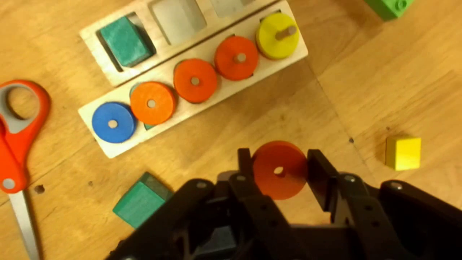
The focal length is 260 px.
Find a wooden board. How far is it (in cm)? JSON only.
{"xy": [115, 147], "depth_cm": 24.4}
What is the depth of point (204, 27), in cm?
23.8
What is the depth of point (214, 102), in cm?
24.5
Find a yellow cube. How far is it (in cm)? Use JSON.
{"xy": [407, 153], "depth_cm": 26.9}
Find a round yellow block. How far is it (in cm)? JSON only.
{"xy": [270, 41], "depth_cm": 22.3}
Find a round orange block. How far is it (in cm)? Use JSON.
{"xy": [265, 180], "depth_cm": 16.4}
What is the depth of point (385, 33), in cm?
26.1
